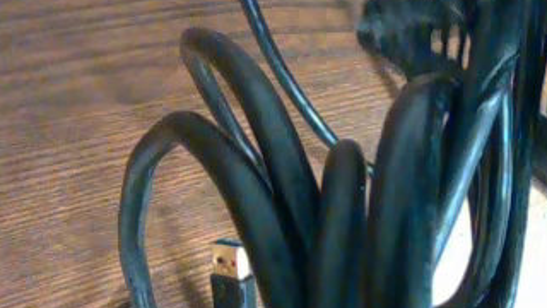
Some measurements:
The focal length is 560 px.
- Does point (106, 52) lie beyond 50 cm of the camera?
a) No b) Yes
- a) No
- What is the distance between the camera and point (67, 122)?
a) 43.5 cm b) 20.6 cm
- b) 20.6 cm
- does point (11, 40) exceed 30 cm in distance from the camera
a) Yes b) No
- b) No
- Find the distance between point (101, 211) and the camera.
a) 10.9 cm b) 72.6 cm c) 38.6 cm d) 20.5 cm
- d) 20.5 cm
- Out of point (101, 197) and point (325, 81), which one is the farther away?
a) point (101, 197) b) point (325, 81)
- b) point (325, 81)
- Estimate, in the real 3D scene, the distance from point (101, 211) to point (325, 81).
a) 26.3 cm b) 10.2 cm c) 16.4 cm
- b) 10.2 cm
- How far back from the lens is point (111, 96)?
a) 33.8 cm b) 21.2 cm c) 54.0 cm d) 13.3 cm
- b) 21.2 cm
